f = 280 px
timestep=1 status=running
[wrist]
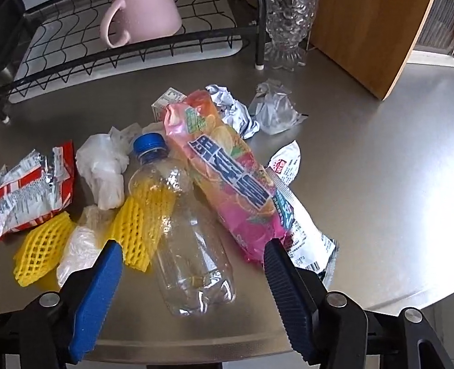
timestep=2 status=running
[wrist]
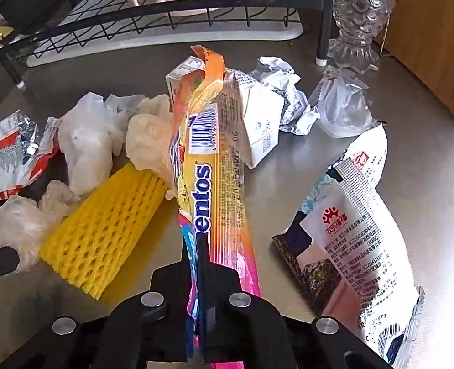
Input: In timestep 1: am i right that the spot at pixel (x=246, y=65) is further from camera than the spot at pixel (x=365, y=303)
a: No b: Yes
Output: b: Yes
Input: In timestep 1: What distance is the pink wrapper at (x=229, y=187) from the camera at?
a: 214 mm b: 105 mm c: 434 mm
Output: a: 214 mm
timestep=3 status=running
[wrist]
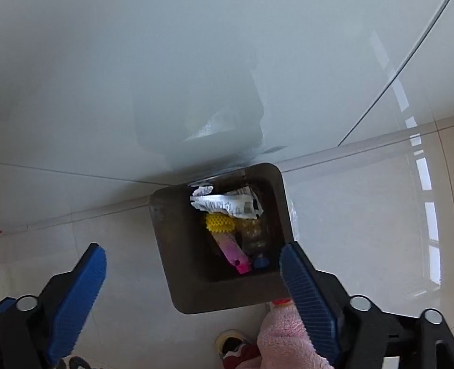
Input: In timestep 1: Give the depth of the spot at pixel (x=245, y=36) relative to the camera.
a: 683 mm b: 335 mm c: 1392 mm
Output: b: 335 mm
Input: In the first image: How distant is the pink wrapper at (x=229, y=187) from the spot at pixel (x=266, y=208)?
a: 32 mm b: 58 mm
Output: a: 32 mm
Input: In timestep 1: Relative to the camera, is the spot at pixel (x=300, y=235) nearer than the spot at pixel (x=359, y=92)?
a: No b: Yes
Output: b: Yes
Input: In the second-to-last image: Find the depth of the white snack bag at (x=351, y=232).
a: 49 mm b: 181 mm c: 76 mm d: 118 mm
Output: d: 118 mm
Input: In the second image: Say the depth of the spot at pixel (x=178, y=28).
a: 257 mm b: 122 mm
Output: a: 257 mm
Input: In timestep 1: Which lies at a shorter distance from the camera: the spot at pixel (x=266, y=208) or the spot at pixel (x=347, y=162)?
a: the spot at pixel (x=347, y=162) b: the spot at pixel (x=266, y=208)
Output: b: the spot at pixel (x=266, y=208)
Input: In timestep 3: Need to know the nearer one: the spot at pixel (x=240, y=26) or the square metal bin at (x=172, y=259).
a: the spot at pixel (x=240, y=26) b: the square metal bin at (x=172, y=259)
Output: a: the spot at pixel (x=240, y=26)
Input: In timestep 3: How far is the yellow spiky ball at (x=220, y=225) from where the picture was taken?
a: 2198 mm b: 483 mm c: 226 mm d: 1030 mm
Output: b: 483 mm
